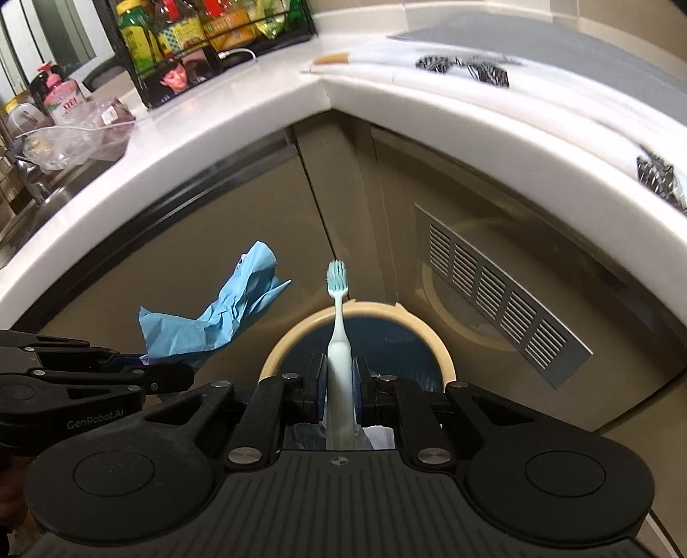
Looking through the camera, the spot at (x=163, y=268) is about 34 centimetres away.
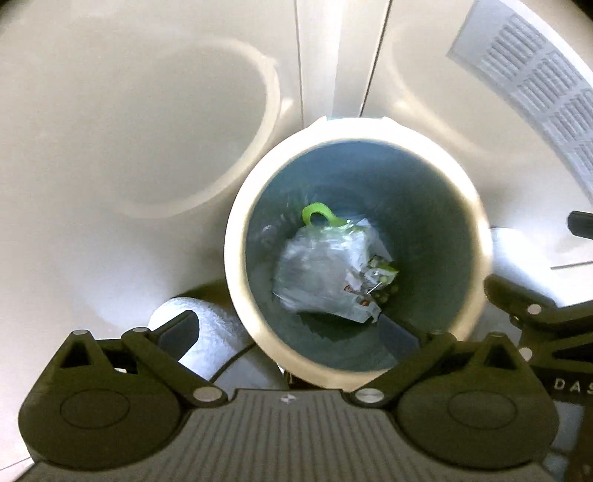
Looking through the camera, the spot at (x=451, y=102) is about 20 centimetres away.
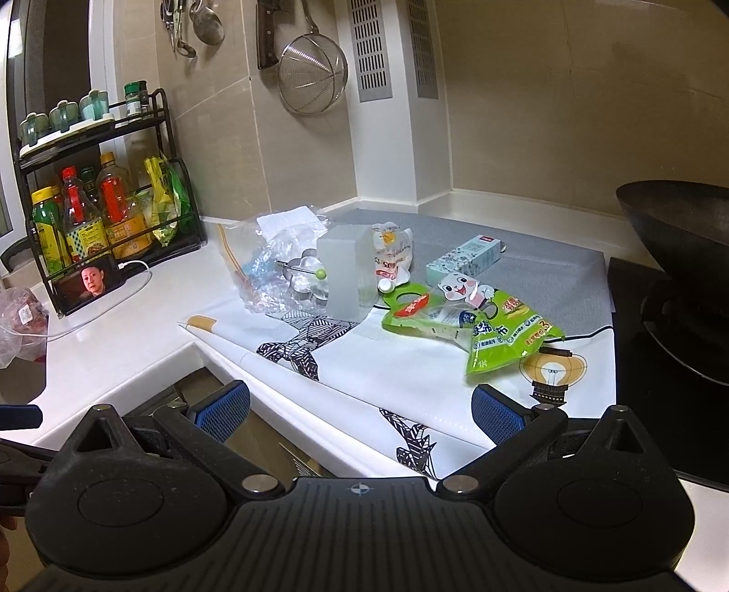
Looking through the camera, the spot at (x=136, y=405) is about 34 centimetres away.
